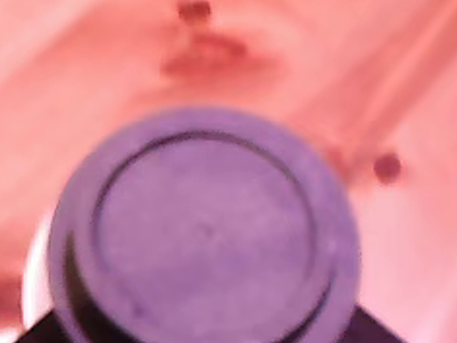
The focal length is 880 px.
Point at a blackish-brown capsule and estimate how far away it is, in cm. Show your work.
Position in the image: (205, 248)
Endpoints: (47, 261), (360, 261)
Size in pixels = 360 - 47 = 313 px
Real size ≈ 3.5 cm
Depth = focal length × real size / size in pixels = 880 × 3.5 / 313 = 9.8 cm
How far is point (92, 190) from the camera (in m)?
0.100
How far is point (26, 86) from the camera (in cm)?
36.7
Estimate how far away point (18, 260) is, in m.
0.319
